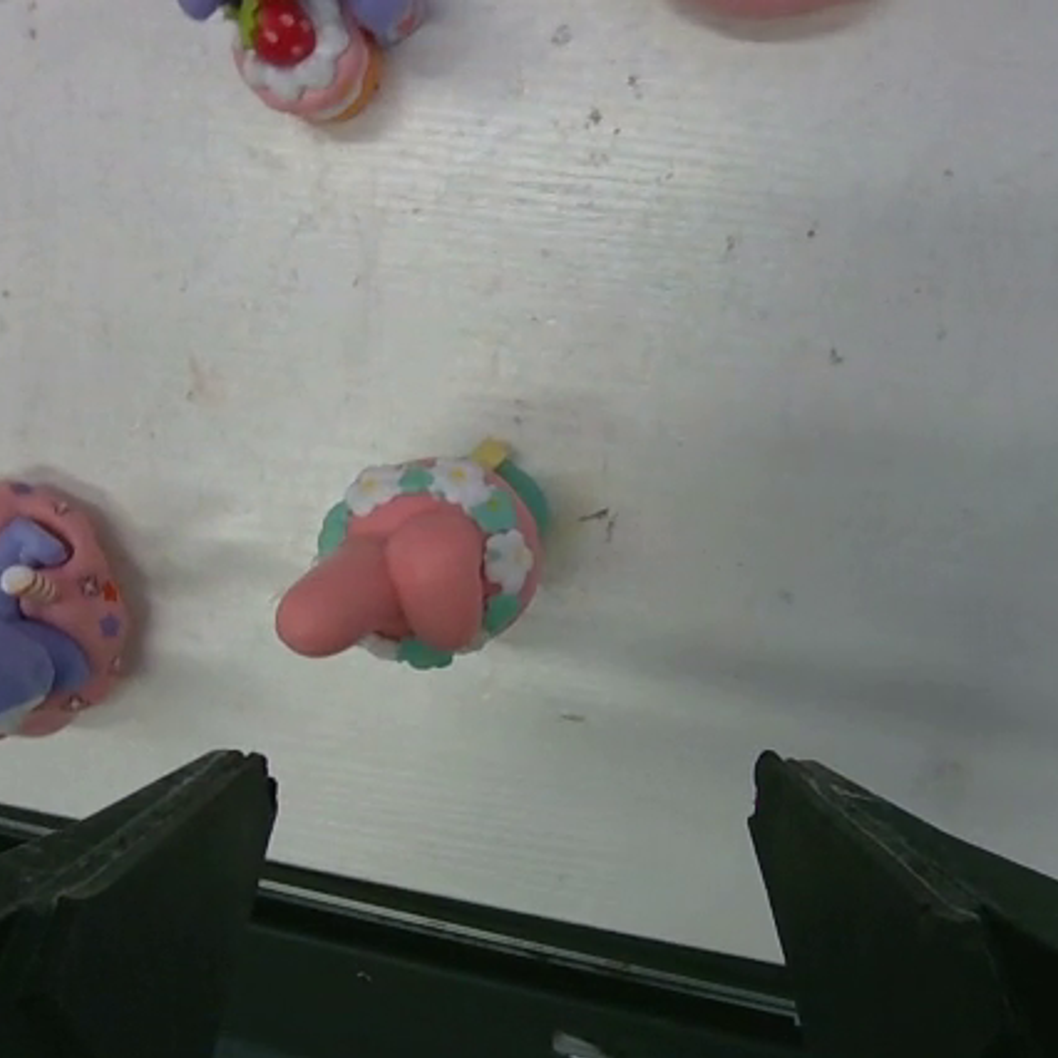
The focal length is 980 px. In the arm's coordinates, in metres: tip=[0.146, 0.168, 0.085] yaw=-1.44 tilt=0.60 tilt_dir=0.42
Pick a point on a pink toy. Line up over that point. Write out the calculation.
Pink toy: at (430, 547)
Spot straight below the gripper: (566, 569)
Offset right in the picture ≈ -0.017 m
Offset up in the picture ≈ 0.019 m
Picture right, in the arm's axes = (cos(yaw), sin(yaw)) = (cos(-1.44), sin(-1.44)) = (0.130, -0.991)
Picture up, in the arm's axes = (-sin(yaw), cos(yaw)) = (0.991, 0.130)
Move = offset right × picture right + offset up × picture up = -0.017 × (0.130, -0.991) + 0.019 × (0.991, 0.130) = (0.017, 0.019) m
Goal = tip + move = (0.146, 0.168) + (0.017, 0.019) = (0.163, 0.187) m
Distance to move = √(0.017² + 0.019²) = 0.025 m
Lined up before moving (within 0.02 m)? 0.025 ≥ 0.02, so no
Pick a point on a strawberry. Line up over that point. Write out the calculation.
Strawberry: at (286, 38)
Spot straight below the gripper: (566, 569)
Offset right in the picture ≈ -0.053 m
Offset up in the picture ≈ 0.109 m
Picture right, in the arm's axes = (cos(yaw), sin(yaw)) = (cos(-1.44), sin(-1.44)) = (0.130, -0.991)
Picture up, in the arm's axes = (-sin(yaw), cos(yaw)) = (0.991, 0.130)
Move = offset right × picture right + offset up × picture up = -0.053 × (0.130, -0.991) + 0.109 × (0.991, 0.130) = (0.101, 0.067) m
Goal = tip + move = (0.146, 0.168) + (0.101, 0.067) = (0.247, 0.235) m
Distance to move = √(0.101² + 0.067²) = 0.121 m
Lined up before moving (within 0.02 m)? 0.121 ≥ 0.02, so no
